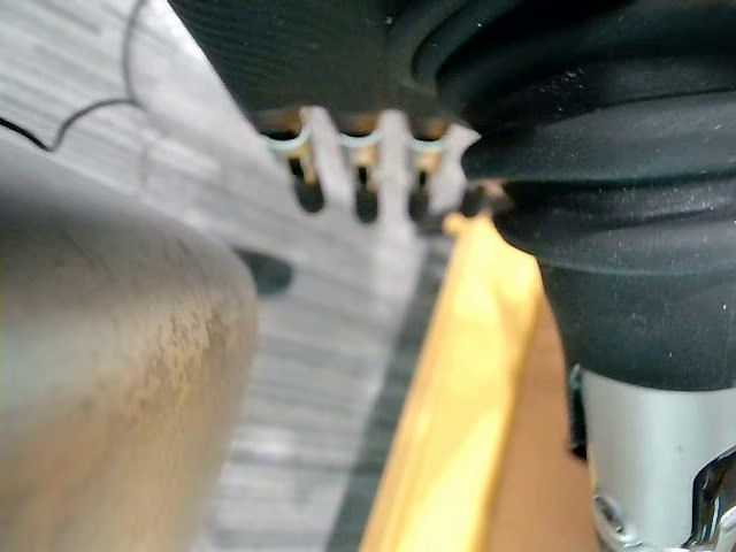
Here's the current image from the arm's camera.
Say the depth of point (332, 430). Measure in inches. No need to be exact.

about 24 in

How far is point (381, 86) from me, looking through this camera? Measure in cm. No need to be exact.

about 8 cm

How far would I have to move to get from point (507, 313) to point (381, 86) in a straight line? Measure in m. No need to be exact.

about 0.49 m

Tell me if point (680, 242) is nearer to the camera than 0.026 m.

no

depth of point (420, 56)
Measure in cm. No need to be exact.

about 7 cm

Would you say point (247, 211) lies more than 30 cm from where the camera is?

yes

